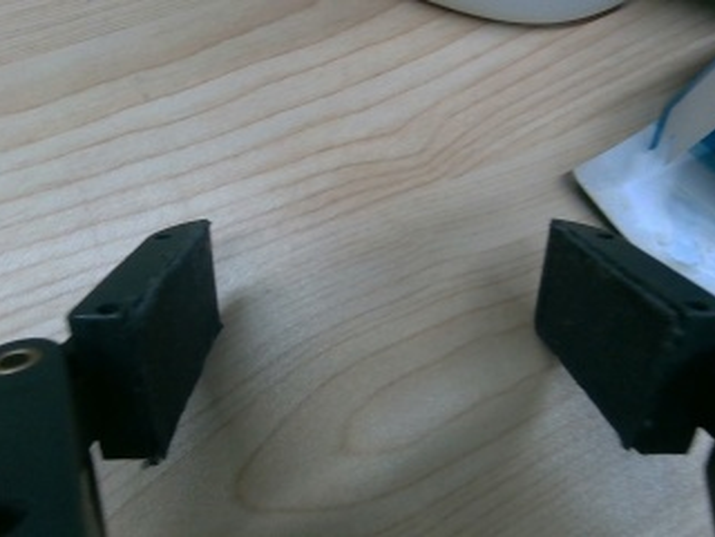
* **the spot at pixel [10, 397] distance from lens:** 5.7 cm.
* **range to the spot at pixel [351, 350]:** 10.3 cm.
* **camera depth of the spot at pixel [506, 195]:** 12.1 cm.
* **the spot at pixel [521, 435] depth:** 9.7 cm.
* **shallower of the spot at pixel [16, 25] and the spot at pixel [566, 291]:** The spot at pixel [566, 291].
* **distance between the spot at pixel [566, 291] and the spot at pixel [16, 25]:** 16.6 cm.
